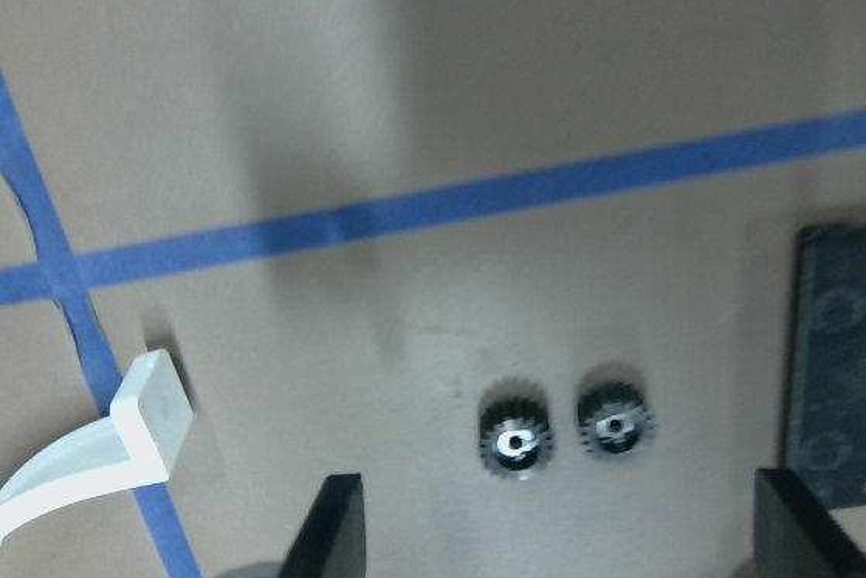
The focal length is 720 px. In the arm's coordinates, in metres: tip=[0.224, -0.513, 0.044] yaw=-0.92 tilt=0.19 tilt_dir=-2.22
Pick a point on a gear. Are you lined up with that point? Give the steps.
Gear: at (515, 430)
Where the gripper would land: (534, 385)
Error right in the image: about -0.006 m
Error up in the image: about -0.009 m
Image right, in the arm's axes = (cos(yaw), sin(yaw)) = (cos(-0.92), sin(-0.92)) = (0.606, -0.796)
Image up, in the arm's axes = (-sin(yaw), cos(yaw)) = (0.796, 0.606)
Move = error right * image right + error up * image up = -0.006 * (0.606, -0.796) + (-0.009) * (0.796, 0.606) = (-0.011, -0.001) m
Target = tip + move = (0.224, -0.513) + (-0.011, -0.001) = (0.213, -0.514) m
Length of the move = sqrt((-0.011)^2 + (-0.001)^2) = 0.011 m
Lined up (within 0.02 m)? 0.011 < 0.02, so yes
